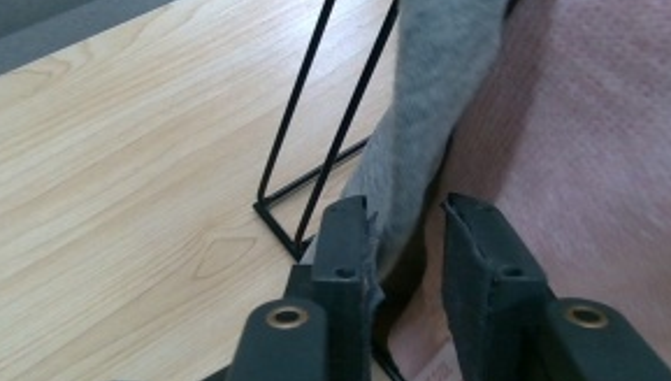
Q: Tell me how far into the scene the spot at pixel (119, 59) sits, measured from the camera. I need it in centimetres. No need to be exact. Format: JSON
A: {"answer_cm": 31}
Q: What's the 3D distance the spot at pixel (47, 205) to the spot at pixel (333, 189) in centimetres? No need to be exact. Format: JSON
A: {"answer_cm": 14}
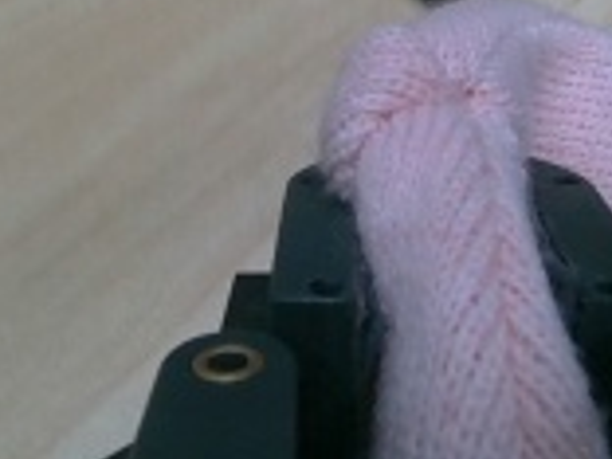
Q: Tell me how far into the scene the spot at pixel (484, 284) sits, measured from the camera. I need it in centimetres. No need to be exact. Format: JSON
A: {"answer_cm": 8}
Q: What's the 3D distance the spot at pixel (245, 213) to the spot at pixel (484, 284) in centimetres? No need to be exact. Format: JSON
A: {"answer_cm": 11}
